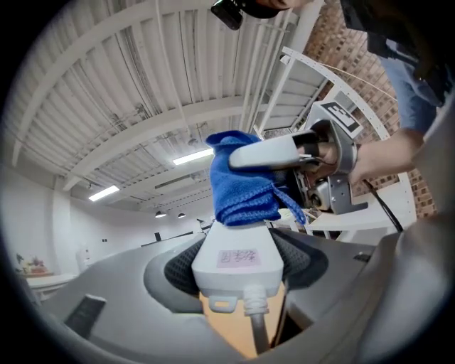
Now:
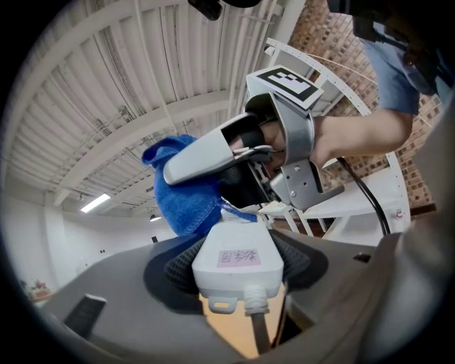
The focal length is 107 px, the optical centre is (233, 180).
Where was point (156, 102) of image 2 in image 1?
[172, 102]
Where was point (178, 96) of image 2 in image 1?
[194, 99]
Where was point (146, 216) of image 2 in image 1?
[152, 212]
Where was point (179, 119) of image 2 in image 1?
[193, 121]
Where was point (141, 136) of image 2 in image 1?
[155, 134]
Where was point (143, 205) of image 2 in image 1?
[151, 200]
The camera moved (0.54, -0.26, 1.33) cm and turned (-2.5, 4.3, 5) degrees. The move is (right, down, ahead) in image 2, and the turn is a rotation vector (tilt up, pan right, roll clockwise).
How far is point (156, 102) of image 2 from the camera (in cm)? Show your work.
Match in image 1: (172, 102)
Lens distortion: too large to triangulate
Depth ≈ 113.0 cm
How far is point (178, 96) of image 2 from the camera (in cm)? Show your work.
Match in image 1: (194, 99)
Lens distortion: too large to triangulate
Depth ≈ 120.7 cm
